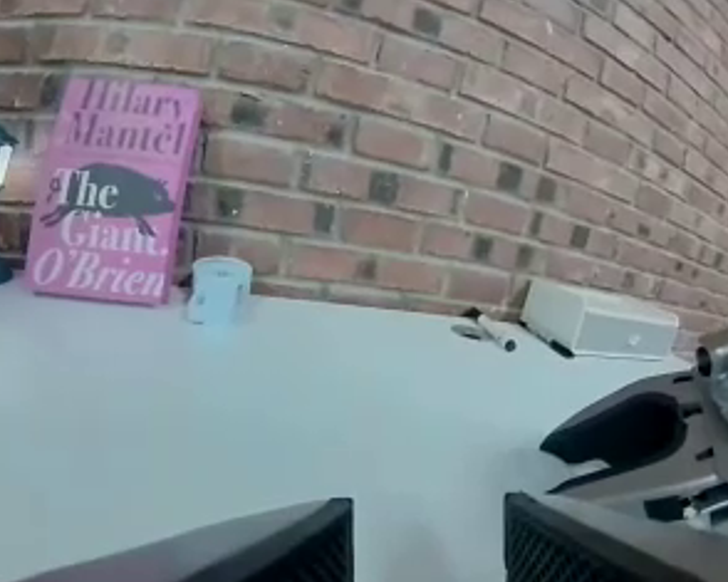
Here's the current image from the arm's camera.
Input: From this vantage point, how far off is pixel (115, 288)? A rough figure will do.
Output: 0.37 metres
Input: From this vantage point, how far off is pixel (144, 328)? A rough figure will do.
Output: 0.34 metres
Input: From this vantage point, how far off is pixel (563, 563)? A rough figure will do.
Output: 0.06 metres
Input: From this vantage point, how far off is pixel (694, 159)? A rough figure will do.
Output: 0.61 metres
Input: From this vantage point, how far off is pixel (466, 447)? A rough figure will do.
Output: 0.24 metres
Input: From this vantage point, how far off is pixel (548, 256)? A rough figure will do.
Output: 0.59 metres
